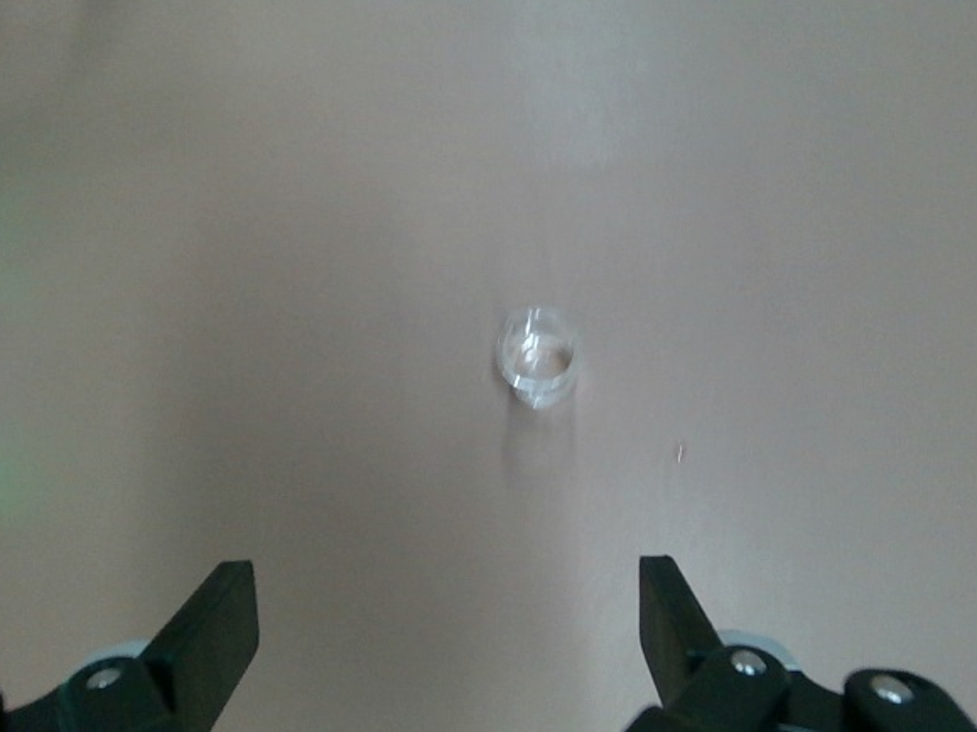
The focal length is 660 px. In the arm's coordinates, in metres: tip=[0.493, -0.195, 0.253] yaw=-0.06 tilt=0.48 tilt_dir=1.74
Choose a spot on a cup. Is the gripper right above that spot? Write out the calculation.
Cup: pixel (540, 353)
Spot straight below the gripper: (524, 564)
Error right in the picture ≈ 0.016 m
Error up in the picture ≈ 0.138 m
Picture right, in the arm's axes = (cos(yaw), sin(yaw)) = (cos(-0.06), sin(-0.06)) = (0.998, -0.060)
Picture up, in the arm's axes = (-sin(yaw), cos(yaw)) = (0.060, 0.998)
Move = error right × picture right + error up × picture up = 0.016 × (0.998, -0.060) + 0.138 × (0.060, 0.998) = (0.024, 0.137) m
New position = tip + move = (0.493, -0.195) + (0.024, 0.137) = (0.517, -0.058) m
Distance to move = √(0.024² + 0.137²) = 0.139 m
Lined up (within 0.02 m)? 0.139 ≥ 0.02, so no
